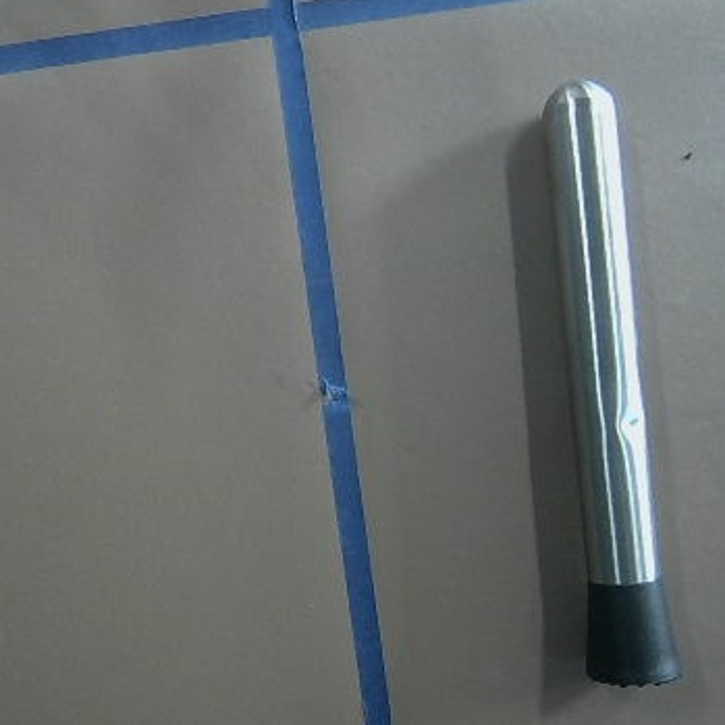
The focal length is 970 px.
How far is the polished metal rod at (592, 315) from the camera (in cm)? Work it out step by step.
Real size: about 20.7 cm
Opposite edges: (566, 85), (635, 683)
Apparent size = sqrt((635 - 566)^2 + (683 - 85)^2) = 602 px
Distance = focal length * real size / apparent size = 970 * 20.7 / 602 = 33.4 cm
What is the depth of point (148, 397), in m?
0.35
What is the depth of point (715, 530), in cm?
35.5
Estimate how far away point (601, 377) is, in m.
0.33
